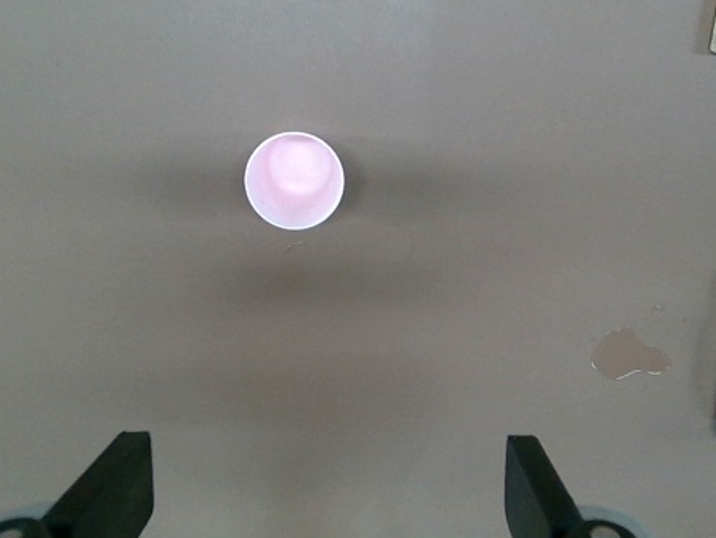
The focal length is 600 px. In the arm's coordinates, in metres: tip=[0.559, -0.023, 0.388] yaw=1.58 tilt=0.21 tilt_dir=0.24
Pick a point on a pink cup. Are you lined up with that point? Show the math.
Pink cup: at (294, 174)
Where the gripper would land: (335, 172)
Offset right in the picture ≈ -0.036 m
Offset up in the picture ≈ -0.010 m
Picture right, in the arm's axes = (cos(yaw), sin(yaw)) = (cos(1.58), sin(1.58)) = (-0.009, 1.000)
Picture up, in the arm's axes = (-sin(yaw), cos(yaw)) = (-1.000, -0.009)
Move = offset right × picture right + offset up × picture up = -0.036 × (-0.009, 1.000) + (-0.010) × (-1.000, -0.009) = (0.010, -0.036) m
Goal = tip + move = (0.559, -0.023) + (0.010, -0.036) = (0.569, -0.059) m
Distance to move = √(0.010² + (-0.036)²) = 0.037 m
Lined up (within 0.02 m)? 0.037 ≥ 0.02, so no
